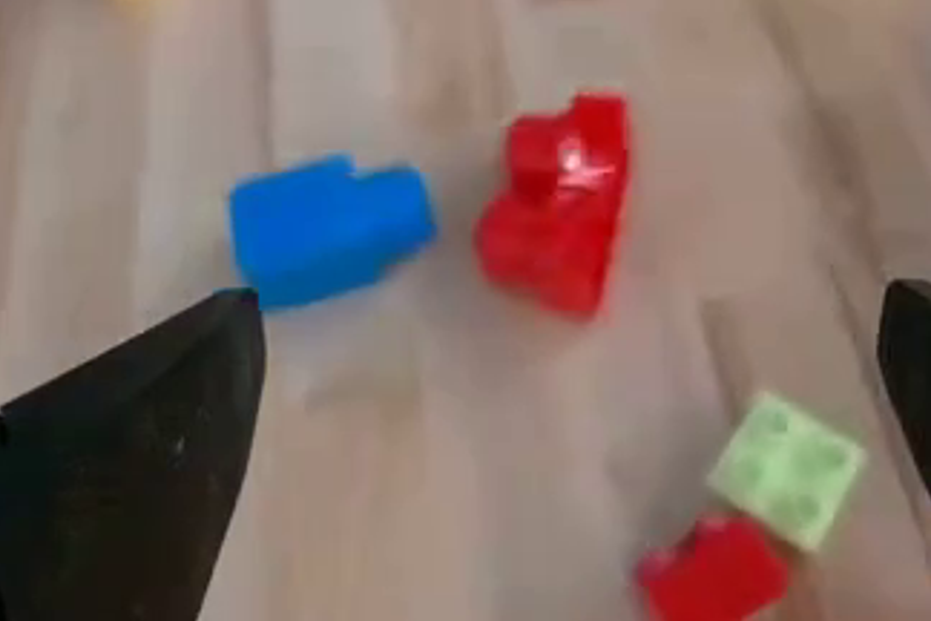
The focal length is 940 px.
* **the blue block seen at (x=329, y=222) measured width:** 41mm.
* **closer: the red block seen at (x=714, y=576) or the blue block seen at (x=329, y=222):** The red block.
* **max dimension of the blue block seen at (x=329, y=222):** 58mm.
* **the green block seen at (x=788, y=467) camera range:** 244mm.
